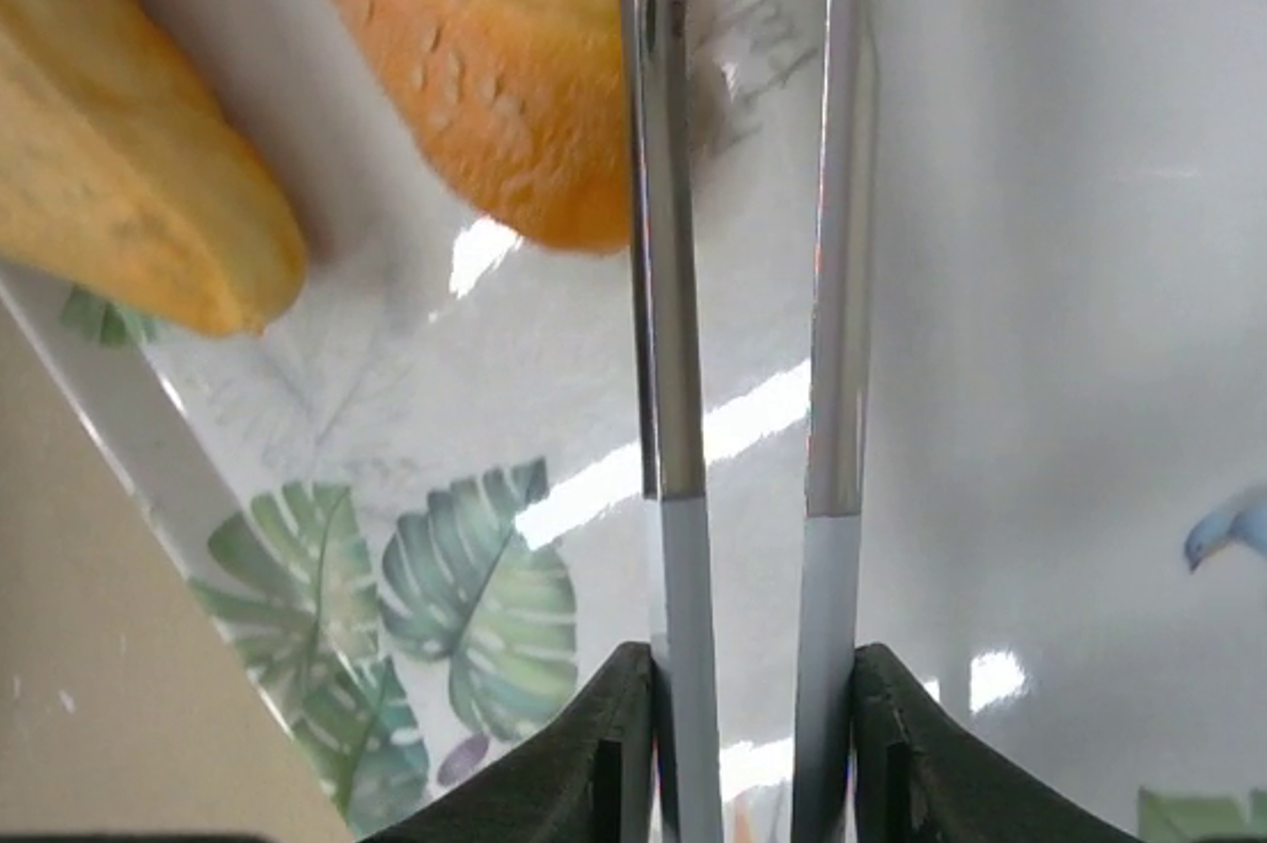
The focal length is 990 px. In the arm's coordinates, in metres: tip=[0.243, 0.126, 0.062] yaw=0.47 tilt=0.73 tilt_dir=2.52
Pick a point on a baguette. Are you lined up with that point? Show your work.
Baguette: pixel (17, 113)
Going straight down, the gripper lands at: (850, 588)
Gap right in the picture ≈ -0.137 m
Gap up in the picture ≈ 0.085 m
Picture right, in the arm's axes = (cos(yaw), sin(yaw)) = (cos(0.47), sin(0.47)) = (0.892, 0.453)
Picture up, in the arm's axes = (-sin(yaw), cos(yaw)) = (-0.453, 0.892)
Move = gap right × picture right + gap up × picture up = -0.137 × (0.892, 0.453) + 0.085 × (-0.453, 0.892) = (-0.161, 0.014) m
New position = tip + move = (0.243, 0.126) + (-0.161, 0.014) = (0.082, 0.140) m
Distance to move = √((-0.161)² + 0.014²) = 0.162 m
Lined up (within 0.02 m)? 0.162 ≥ 0.02, so no
